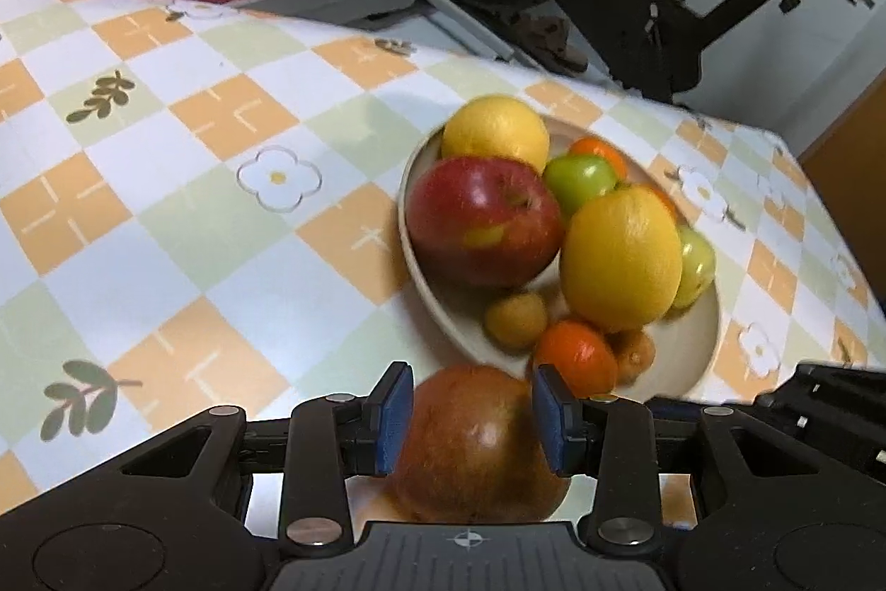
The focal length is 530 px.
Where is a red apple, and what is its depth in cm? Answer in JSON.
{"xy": [482, 221], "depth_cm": 20.6}
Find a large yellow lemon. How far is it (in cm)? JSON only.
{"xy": [620, 259], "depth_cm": 21.0}
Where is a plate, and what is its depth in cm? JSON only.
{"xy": [686, 335], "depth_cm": 28.1}
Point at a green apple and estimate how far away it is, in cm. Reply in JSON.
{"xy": [698, 259], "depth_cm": 27.2}
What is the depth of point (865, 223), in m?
0.712
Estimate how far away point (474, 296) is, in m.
0.242
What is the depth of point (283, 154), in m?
0.259
